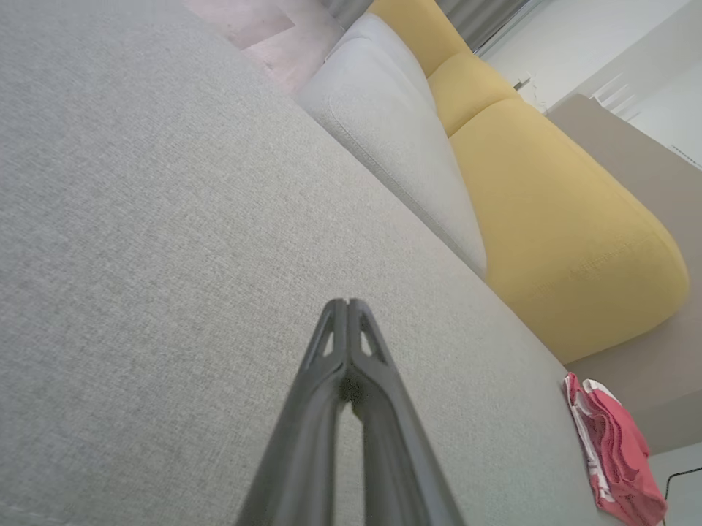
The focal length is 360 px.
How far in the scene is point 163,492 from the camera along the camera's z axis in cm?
14.6

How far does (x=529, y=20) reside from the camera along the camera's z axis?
2843 mm

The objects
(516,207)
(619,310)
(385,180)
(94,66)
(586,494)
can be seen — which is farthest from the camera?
(516,207)

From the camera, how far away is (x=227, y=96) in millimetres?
328

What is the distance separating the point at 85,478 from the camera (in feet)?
0.43

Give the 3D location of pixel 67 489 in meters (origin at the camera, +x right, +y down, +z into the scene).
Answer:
(-0.109, 0.087, 0.126)

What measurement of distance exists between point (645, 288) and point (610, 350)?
220mm

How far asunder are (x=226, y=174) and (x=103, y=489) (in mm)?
200

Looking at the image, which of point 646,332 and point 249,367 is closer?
point 249,367

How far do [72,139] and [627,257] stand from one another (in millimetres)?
905

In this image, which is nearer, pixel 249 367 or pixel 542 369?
pixel 249 367

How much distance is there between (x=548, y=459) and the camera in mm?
385

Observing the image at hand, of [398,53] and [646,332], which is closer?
[646,332]

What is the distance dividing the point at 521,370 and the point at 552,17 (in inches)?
119.19

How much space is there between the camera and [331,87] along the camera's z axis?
0.76 metres

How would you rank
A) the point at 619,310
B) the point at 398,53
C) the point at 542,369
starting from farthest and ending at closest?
the point at 398,53 → the point at 619,310 → the point at 542,369

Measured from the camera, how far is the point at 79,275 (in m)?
0.16

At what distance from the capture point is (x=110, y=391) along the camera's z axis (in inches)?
5.79

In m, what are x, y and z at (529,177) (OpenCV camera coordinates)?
(0.523, -0.251, 1.065)

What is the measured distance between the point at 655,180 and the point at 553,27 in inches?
74.46

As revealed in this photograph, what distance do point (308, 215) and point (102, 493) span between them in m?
0.23

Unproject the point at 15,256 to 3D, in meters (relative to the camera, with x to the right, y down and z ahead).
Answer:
(-0.143, -0.003, 0.145)

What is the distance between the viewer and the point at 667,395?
758 millimetres
